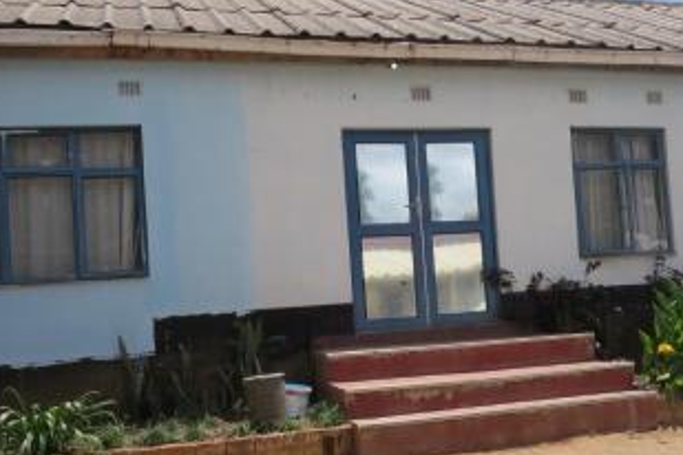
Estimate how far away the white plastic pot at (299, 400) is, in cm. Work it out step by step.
Edges: (298, 383), (298, 418)
Actual span ≈ 29.6 cm
Apparent span = 418 - 383 = 35 px
Focal length ≈ 850 px
Depth = focal length × actual span / apparent span = 850 × 29.6 / 35 = 718.9 cm
